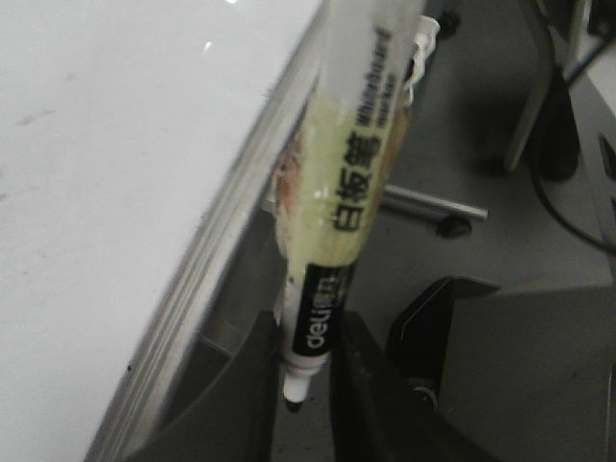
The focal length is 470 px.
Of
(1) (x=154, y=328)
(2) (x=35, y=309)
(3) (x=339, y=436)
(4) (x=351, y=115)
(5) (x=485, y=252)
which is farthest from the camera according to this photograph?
(5) (x=485, y=252)

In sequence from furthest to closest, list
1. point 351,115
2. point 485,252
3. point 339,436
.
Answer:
point 485,252 > point 339,436 > point 351,115

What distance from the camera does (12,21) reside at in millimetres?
148

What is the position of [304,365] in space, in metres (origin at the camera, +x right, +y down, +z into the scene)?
(-0.001, 0.034, 0.105)

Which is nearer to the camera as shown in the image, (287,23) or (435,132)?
(287,23)

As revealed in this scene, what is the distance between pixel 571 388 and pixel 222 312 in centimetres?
46.3

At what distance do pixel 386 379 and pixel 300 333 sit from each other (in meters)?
0.02

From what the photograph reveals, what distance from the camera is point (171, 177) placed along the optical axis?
0.580 feet

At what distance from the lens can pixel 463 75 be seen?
129.8 centimetres

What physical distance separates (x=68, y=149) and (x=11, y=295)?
48 mm

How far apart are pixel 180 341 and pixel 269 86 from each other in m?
0.11

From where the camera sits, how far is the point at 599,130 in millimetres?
379

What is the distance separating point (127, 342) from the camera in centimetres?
16.3

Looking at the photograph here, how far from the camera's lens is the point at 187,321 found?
177mm

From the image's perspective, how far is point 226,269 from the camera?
188mm

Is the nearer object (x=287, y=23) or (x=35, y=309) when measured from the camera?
(x=35, y=309)

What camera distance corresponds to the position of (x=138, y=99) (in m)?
0.17

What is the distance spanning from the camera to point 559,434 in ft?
1.62

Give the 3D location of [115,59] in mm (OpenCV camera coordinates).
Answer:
(-68, -53, 167)

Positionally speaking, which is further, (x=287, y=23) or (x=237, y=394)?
(x=287, y=23)

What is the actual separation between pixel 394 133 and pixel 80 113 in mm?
125

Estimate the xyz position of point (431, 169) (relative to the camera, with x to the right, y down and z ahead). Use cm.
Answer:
(30.7, -10.5, 118.6)

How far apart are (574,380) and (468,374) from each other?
0.692ft
